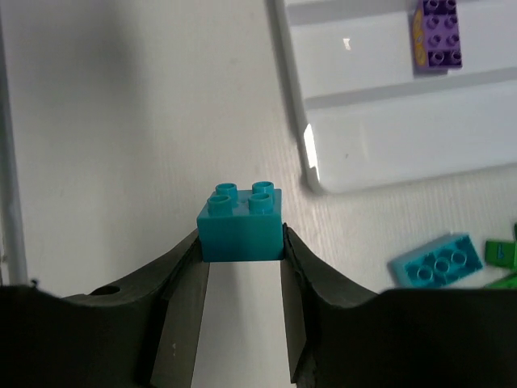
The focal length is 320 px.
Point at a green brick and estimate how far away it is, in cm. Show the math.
Pixel: (499, 252)
Endpoints: (500, 266), (502, 241)
Size in pixels = √((502 - 500)² + (266 - 241)²) = 25 px
Physical size ≈ 2.1 cm
Depth = focal length · physical size / size in pixels = 320 · 2.1 / 25 = 26.9 cm
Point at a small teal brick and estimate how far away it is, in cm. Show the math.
Pixel: (239, 221)
Endpoints: (197, 223), (281, 220)
Size in pixels = √((281 - 197)² + (223 - 220)²) = 84 px
Physical size ≈ 3.2 cm
Depth = focal length · physical size / size in pixels = 320 · 3.2 / 84 = 12.2 cm
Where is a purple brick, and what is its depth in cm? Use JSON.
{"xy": [435, 30], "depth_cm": 27.2}
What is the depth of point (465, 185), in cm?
28.6
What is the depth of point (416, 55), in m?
0.284
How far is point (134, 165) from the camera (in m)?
0.279
